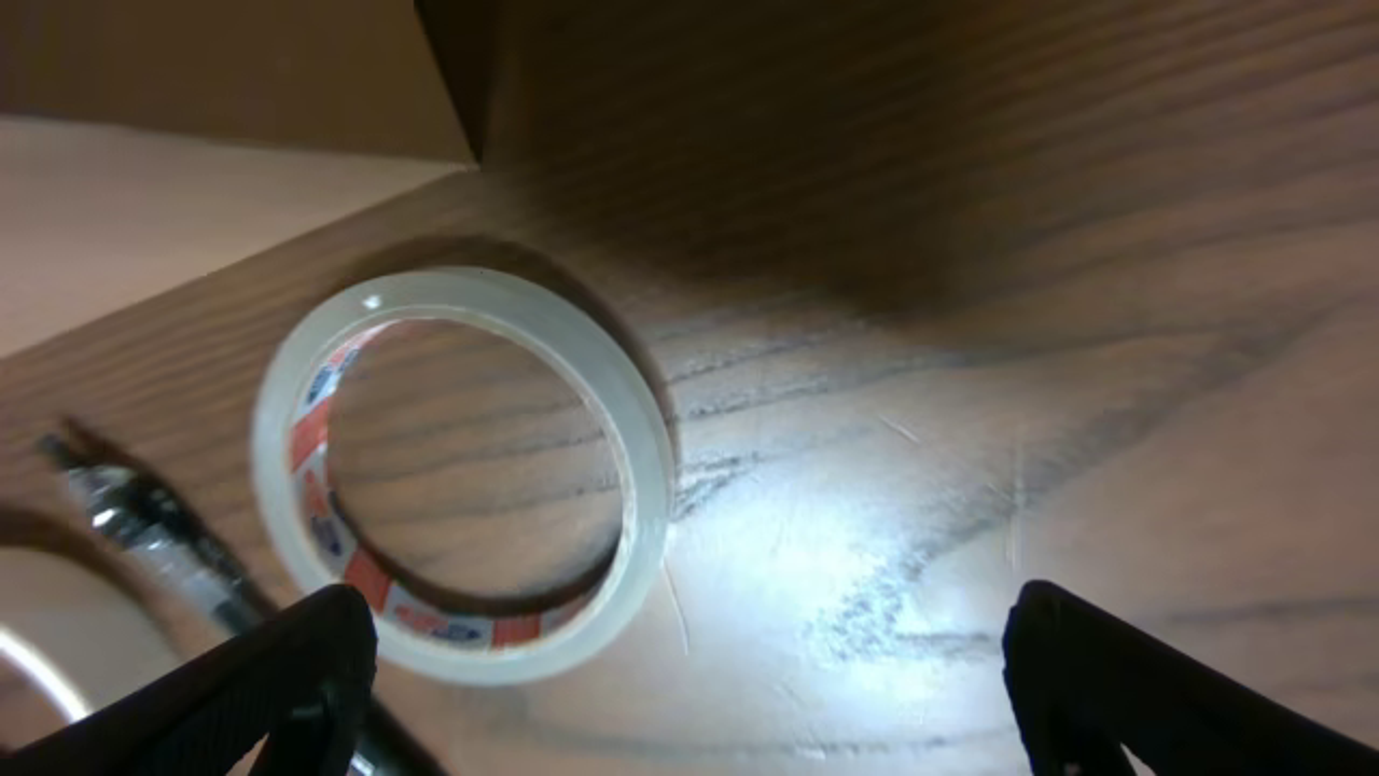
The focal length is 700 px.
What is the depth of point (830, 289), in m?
0.14
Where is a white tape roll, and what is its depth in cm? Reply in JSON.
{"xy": [466, 647], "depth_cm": 16.5}
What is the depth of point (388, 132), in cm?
11.7
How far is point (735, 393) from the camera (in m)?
0.15
